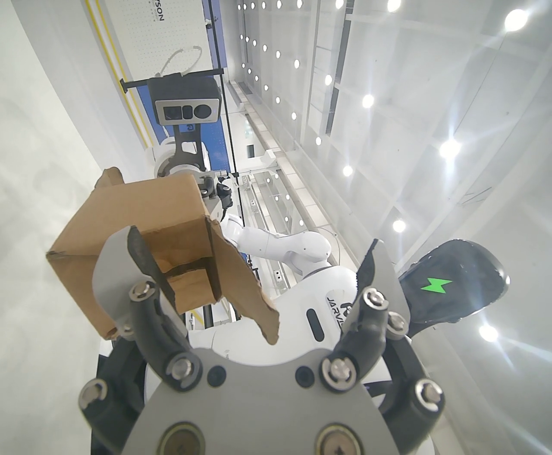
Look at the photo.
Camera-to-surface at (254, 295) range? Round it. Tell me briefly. Looks like 0.1 m.
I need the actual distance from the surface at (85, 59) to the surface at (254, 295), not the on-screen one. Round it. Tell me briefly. ~2.7 m
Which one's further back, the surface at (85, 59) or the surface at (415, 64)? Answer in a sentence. It would be the surface at (415, 64).
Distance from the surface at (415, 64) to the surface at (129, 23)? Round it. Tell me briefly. Roughly 4.0 m.
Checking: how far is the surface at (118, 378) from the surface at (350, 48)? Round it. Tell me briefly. Straight line: 5.6 m.
